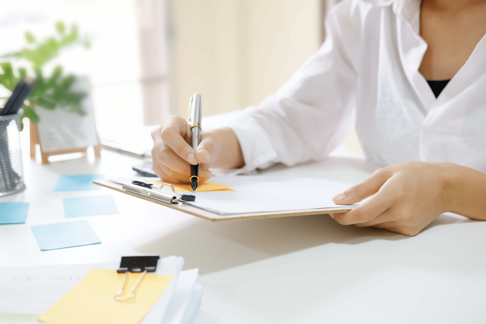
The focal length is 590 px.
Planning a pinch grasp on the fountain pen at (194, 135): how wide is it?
14mm.
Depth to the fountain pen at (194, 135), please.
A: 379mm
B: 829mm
B
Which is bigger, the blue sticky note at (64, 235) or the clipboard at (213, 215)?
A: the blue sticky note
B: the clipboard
B
